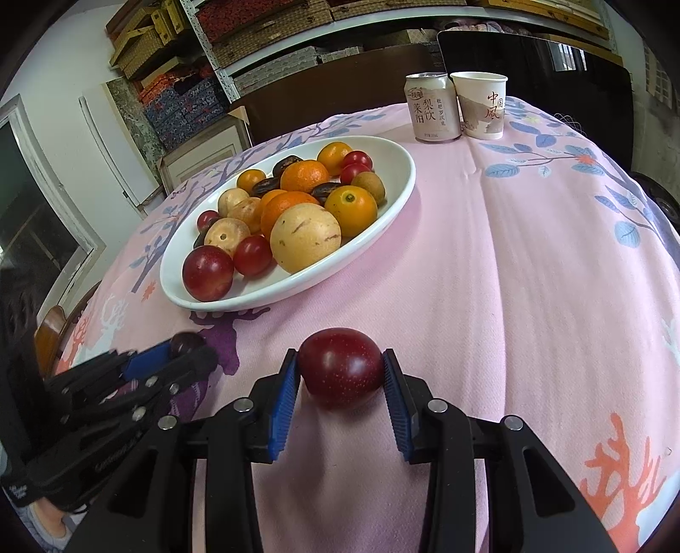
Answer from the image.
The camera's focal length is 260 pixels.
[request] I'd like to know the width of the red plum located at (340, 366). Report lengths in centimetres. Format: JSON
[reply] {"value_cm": 3.5}
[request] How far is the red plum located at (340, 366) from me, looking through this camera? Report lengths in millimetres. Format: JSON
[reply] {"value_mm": 100}
